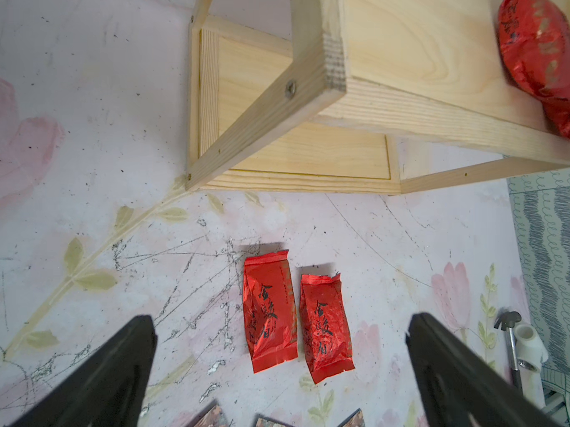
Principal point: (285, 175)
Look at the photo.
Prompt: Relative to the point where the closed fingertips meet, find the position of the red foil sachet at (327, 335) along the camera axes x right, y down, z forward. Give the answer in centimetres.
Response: (4.9, 11.4, 20.5)

